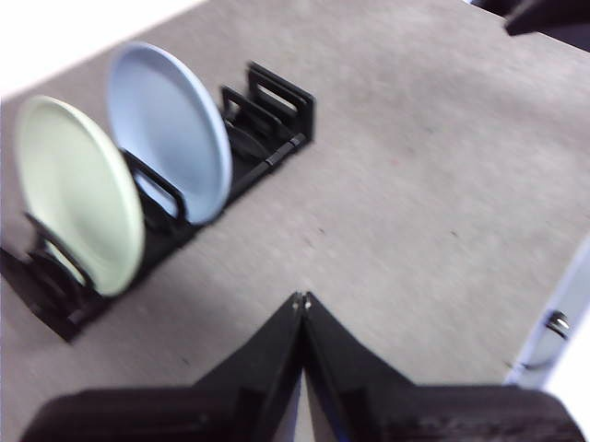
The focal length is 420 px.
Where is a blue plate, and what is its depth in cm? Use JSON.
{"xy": [164, 117], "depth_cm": 48.3}
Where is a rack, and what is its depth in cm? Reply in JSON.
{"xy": [269, 120], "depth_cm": 54.2}
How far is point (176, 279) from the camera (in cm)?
48.4
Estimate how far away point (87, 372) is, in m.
0.422
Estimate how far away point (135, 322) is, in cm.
45.3
